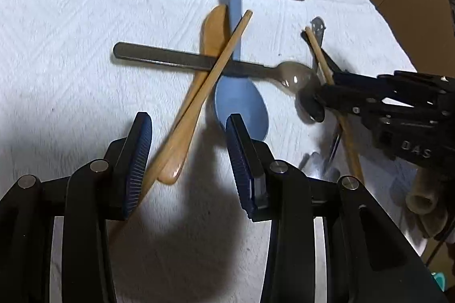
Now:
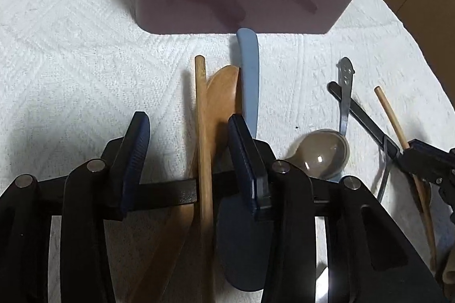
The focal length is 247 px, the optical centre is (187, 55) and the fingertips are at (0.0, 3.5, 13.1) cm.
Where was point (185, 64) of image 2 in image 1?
[198, 4]
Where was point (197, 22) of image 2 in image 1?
out of view
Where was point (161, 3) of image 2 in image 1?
out of view
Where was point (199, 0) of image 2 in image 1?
out of view
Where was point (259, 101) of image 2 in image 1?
[251, 33]
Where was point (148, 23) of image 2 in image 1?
out of view
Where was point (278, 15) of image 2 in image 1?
out of view
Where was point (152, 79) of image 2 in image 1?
[175, 11]
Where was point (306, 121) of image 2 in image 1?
[286, 53]
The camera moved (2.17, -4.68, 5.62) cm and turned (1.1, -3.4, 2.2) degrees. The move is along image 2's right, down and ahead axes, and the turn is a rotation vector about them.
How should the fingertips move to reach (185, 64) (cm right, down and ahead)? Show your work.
Match in image 1: (198, 4)
Lens distortion: small
With the camera's turn undone = (198, 4) rotated by (-1.1, 3.4, -2.2) degrees = (211, 8)
Disparity in y = 8 − 64 = -56 px
Pixels from centre = 8 − 55 = -47 px
Depth = (focal length × move down − pixels from centre × move ahead) ÷ disparity = (247 × (-4.68) − (-47) × 5.62) ÷ (-56) = (-1155.96 − (-264.14)) ÷ (-56) = -891.82 ÷ (-56) = 15.9 cm
Right of the camera = (x − centre x) × depth ÷ focal length = (185 − 187) × 15.9 ÷ 247 = -0.1 cm
Down from the camera = (y − centre y) × depth ÷ focal length = (64 − 55) × 15.9 ÷ 247 = 0.6 cm
Offset = (right, down, depth) − fingertips = (-0.1, 0.6, 15.9) − (0.0, 3.5, 13.1) = (-0.1, -2.9, 2.8) cm
Would the fingertips close on that exact spot? no
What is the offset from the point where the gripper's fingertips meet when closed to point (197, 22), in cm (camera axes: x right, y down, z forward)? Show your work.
Match in image 1: out of view, so can't triangulate
Estimated depth ≈ 16.7 cm
Right of the camera = (x − centre x) × depth ÷ focal length = (197 − 187) × 16.7 ÷ 247 = 0.7 cm
Down from the camera = (y − centre y) × depth ÷ focal length = (22 − 55) × 16.7 ÷ 247 = -2.2 cm
Offset = (right, down, depth) − fingertips = (0.7, -2.2, 16.7) − (0.0, 3.5, 13.1) = (0.7, -5.7, 3.6) cm
Would the fingertips close on that exact spot? no
